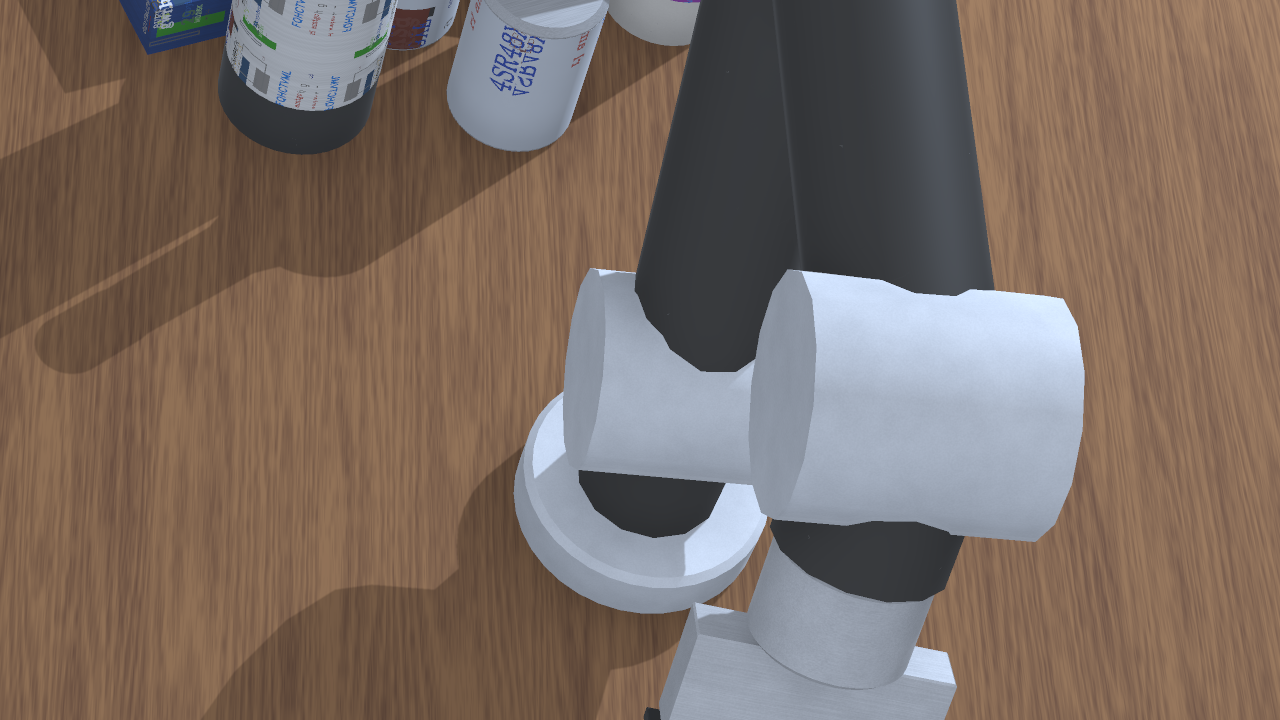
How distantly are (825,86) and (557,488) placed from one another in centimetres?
39.2

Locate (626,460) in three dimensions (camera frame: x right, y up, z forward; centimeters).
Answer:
(-0.7, -4.9, 151.0)

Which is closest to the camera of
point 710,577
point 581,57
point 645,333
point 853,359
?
point 853,359

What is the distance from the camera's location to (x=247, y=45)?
5.483ft

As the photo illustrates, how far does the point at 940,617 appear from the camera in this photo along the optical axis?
1649mm

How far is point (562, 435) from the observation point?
161.7 cm

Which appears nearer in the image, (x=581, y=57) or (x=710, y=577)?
(x=710, y=577)

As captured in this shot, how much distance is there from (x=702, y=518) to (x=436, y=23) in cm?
35.8

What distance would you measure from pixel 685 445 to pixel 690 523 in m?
0.10

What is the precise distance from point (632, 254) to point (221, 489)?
0.29 meters

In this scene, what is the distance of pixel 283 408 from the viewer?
1.63 meters

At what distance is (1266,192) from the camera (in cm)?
187.6

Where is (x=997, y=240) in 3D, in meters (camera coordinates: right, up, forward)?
(0.210, 0.070, 1.806)

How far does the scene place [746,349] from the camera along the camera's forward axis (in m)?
1.49

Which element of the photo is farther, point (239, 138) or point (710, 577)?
point (239, 138)

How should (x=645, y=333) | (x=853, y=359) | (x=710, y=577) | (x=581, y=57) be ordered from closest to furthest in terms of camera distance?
1. (x=853, y=359)
2. (x=645, y=333)
3. (x=710, y=577)
4. (x=581, y=57)

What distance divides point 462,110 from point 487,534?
0.27 meters

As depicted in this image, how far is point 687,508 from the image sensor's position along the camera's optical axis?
1.58m

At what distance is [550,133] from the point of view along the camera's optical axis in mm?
1754

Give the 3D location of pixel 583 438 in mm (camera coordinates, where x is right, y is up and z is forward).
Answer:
(-28, -39, 1514)

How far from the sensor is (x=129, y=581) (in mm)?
1551

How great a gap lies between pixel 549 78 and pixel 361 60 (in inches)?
4.19
